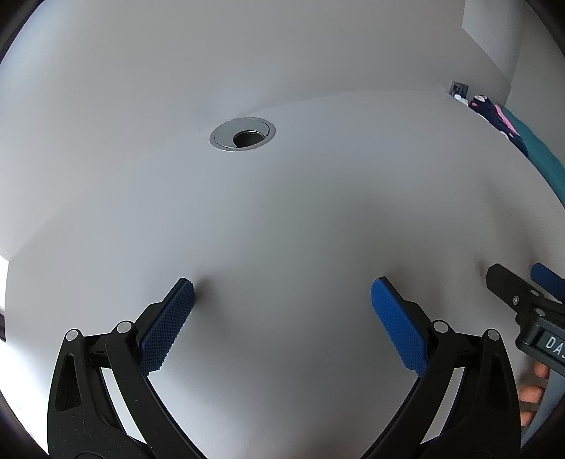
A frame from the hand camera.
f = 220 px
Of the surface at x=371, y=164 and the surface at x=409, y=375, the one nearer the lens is the surface at x=409, y=375.
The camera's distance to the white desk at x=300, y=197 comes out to 15cm.
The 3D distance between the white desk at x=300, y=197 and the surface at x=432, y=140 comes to 19cm.
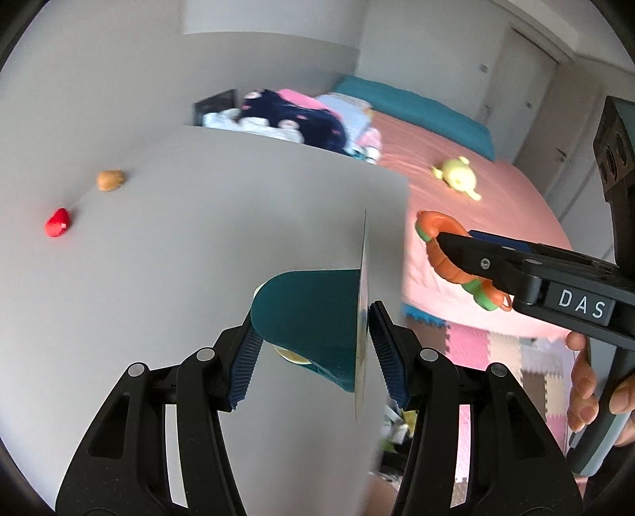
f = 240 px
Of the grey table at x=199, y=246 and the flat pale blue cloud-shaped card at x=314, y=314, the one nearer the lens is the flat pale blue cloud-shaped card.
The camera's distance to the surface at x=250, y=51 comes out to 50cm.
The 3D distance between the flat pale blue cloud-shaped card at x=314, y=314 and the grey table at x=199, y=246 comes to 18cm.
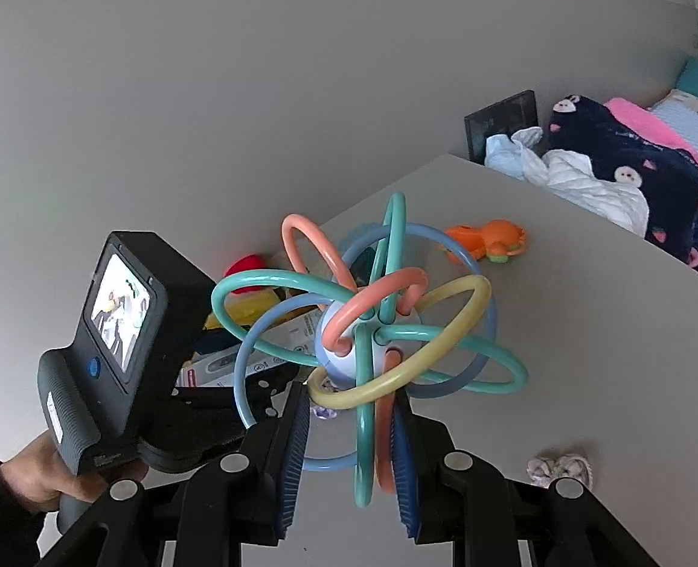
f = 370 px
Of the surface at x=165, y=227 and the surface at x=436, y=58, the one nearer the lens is the surface at x=165, y=227.
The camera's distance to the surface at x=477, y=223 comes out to 34cm.
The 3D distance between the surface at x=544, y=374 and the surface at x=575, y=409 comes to 3cm.
